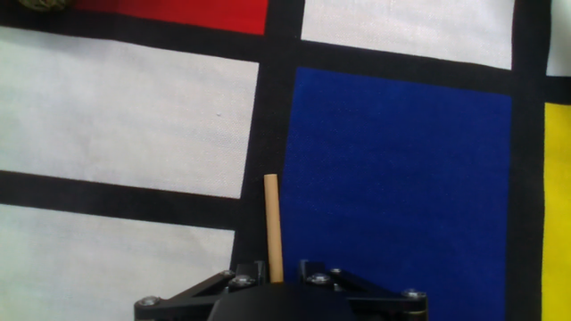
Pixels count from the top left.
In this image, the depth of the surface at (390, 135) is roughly 29 cm.
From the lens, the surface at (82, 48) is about 28 cm away.
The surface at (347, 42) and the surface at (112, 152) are 18 cm apart.
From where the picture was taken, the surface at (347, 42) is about 29 cm away.
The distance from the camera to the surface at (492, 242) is 28 cm.
